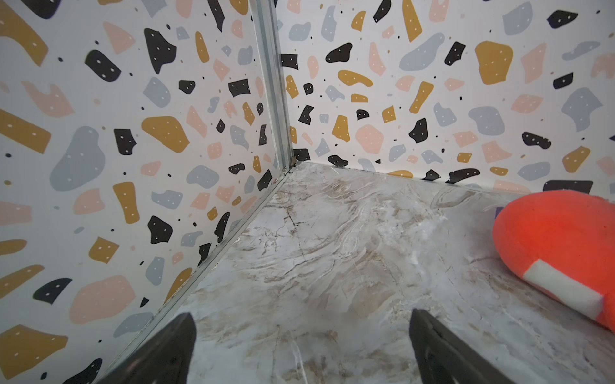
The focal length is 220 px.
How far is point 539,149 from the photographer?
36.5cm

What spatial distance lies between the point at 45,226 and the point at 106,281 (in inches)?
3.43

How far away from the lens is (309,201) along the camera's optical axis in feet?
1.335

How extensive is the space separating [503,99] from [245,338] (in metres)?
0.486

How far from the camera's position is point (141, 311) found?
0.295 metres

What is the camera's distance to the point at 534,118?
0.349m

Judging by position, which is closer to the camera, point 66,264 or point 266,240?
point 66,264

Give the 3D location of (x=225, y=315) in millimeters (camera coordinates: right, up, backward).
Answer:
(-99, -140, -255)

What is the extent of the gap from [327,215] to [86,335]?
34.0 cm

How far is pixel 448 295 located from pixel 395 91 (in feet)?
1.049

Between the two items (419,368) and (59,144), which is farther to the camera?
(59,144)

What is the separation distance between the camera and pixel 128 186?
26.3 cm

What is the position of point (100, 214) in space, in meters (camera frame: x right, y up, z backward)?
(-0.234, -0.024, -0.240)

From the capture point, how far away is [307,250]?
0.320 meters

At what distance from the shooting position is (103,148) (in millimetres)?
237

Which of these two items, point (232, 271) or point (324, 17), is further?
point (324, 17)

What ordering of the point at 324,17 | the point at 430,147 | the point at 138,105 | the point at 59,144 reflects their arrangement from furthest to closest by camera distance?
1. the point at 430,147
2. the point at 324,17
3. the point at 138,105
4. the point at 59,144

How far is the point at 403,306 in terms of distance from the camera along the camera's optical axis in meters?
0.247

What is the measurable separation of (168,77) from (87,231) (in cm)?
19.8

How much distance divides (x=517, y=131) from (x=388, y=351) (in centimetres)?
38.5

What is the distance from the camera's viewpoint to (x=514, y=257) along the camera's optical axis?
0.228m

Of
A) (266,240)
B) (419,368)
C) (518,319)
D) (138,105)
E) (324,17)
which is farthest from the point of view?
(324,17)

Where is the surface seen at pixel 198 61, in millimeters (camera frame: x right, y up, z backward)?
(-159, 178, -324)
